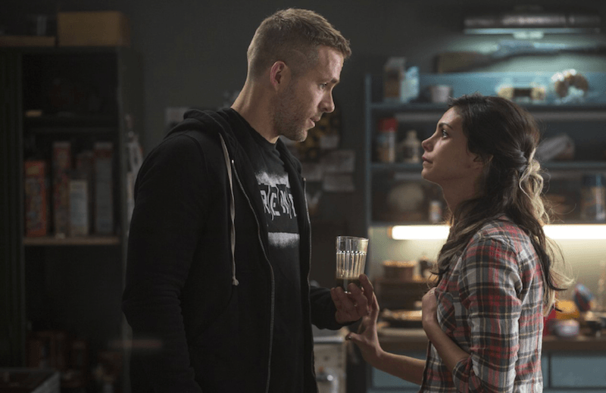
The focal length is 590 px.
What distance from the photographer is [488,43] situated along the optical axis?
4023 millimetres

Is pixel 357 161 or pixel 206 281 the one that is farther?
pixel 357 161

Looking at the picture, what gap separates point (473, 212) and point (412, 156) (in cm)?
218

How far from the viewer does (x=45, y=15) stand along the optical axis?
13.1ft

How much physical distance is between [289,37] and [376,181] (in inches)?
94.8

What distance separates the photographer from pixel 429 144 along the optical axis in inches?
67.1

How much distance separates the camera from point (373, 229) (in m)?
4.07

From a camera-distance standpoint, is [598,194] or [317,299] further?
[598,194]

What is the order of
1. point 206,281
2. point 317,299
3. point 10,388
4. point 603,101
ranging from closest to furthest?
point 206,281
point 317,299
point 10,388
point 603,101

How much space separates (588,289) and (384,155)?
170 cm

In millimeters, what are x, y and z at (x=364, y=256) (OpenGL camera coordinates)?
(178, -172, -1694)

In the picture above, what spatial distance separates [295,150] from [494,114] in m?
2.50

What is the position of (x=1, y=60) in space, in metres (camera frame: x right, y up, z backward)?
(-1.77, 0.80, -3.46)

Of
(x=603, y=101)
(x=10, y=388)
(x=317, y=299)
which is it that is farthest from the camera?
(x=603, y=101)

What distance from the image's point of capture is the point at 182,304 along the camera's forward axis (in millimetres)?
1464

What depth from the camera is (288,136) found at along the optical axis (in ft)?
5.77

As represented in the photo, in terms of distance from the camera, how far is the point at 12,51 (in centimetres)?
347

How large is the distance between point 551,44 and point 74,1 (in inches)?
128

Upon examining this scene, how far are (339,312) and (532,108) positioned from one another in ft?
8.44

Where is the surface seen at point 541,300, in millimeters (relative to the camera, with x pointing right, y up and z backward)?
(582, -253, -1435)

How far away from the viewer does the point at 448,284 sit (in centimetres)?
144

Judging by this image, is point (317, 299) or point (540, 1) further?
point (540, 1)

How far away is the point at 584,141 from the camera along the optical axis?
157 inches
